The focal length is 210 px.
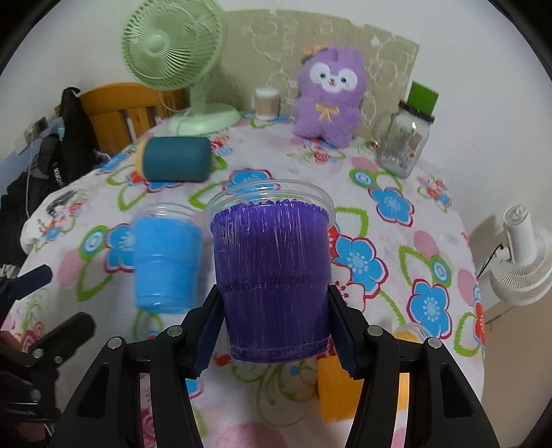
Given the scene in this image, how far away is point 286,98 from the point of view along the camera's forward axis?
1.413ft

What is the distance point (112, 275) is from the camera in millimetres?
185

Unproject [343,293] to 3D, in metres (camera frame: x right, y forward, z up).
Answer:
(0.069, 0.200, -0.058)

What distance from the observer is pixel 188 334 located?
0.074 meters

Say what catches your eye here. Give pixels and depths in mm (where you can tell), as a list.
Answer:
- purple cup [272, 275]: 87 mm
- orange cup [334, 386]
- flowered tablecloth [386, 220]: 269 mm

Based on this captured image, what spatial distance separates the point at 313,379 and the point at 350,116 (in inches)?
16.21

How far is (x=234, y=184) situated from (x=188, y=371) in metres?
0.257

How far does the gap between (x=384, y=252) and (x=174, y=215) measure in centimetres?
23.1

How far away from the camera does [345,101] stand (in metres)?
0.320

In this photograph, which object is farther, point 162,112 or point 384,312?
point 162,112

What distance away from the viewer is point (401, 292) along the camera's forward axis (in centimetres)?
20.2

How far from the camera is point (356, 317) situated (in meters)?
0.084

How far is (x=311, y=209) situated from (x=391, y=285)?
0.171 m

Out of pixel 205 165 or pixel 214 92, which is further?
pixel 214 92

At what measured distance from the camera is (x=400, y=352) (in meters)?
0.064

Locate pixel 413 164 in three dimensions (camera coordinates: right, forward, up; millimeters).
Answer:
(253, 313, 131)

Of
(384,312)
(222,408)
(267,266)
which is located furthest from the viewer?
(384,312)

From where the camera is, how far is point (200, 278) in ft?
0.648
